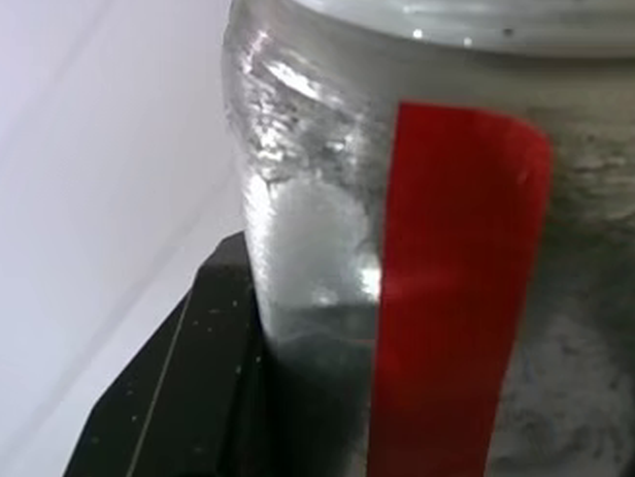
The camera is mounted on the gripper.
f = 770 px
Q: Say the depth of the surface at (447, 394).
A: 0.060 m.
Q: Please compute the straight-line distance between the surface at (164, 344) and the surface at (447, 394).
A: 0.026 m.
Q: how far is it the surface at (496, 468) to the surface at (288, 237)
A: 0.026 m.
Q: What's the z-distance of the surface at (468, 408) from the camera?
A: 0.060 m.
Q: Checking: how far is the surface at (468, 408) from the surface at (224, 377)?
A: 0.021 m.
